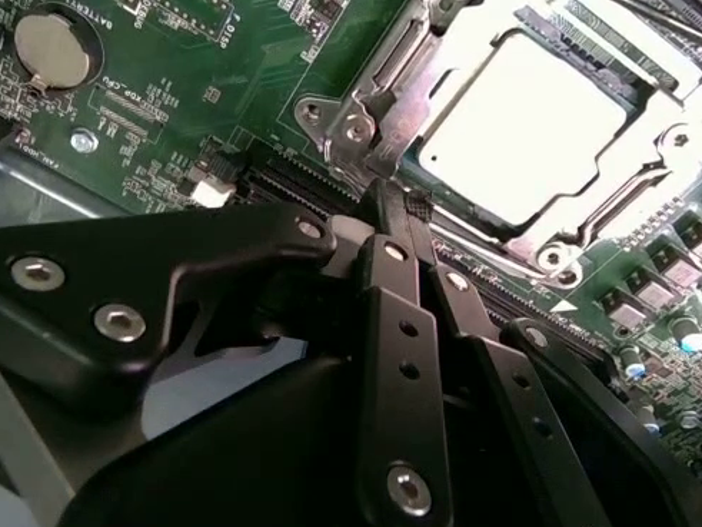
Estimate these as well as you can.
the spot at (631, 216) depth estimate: 163mm
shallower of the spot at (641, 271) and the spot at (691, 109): the spot at (691, 109)
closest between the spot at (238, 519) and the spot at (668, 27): the spot at (238, 519)
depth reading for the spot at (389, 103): 145mm
